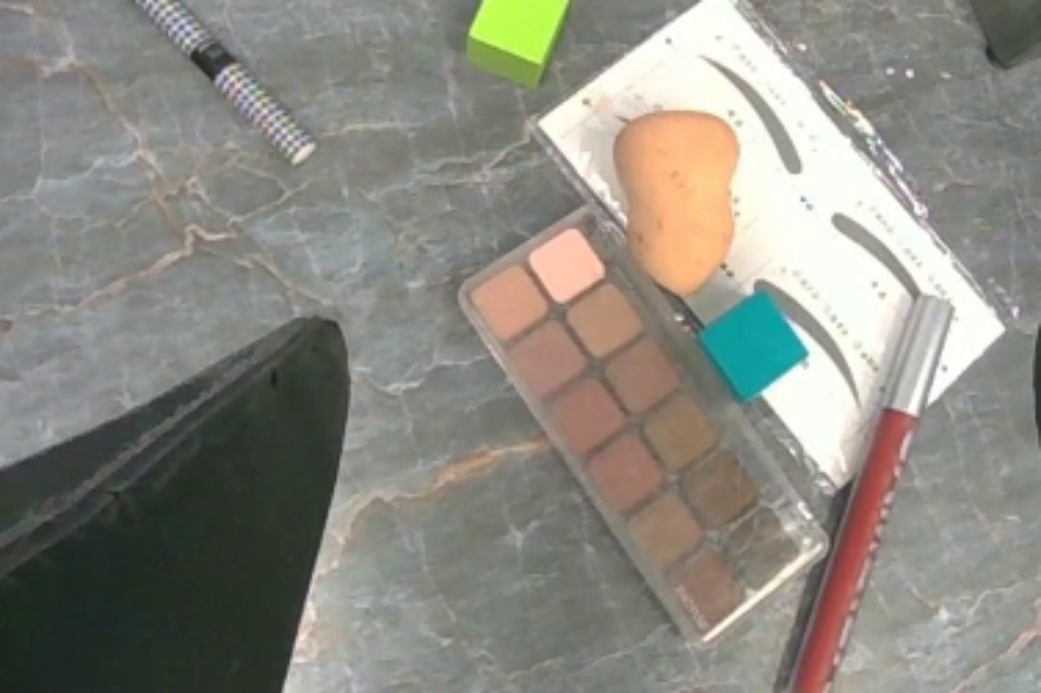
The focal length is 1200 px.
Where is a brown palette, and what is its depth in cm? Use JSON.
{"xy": [597, 354], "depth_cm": 36.7}
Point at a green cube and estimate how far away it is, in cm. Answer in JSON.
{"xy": [514, 26], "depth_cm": 36.7}
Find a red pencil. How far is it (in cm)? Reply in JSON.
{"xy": [904, 390], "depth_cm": 37.8}
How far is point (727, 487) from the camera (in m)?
0.36
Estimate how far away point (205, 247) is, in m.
0.35
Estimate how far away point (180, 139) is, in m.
0.36
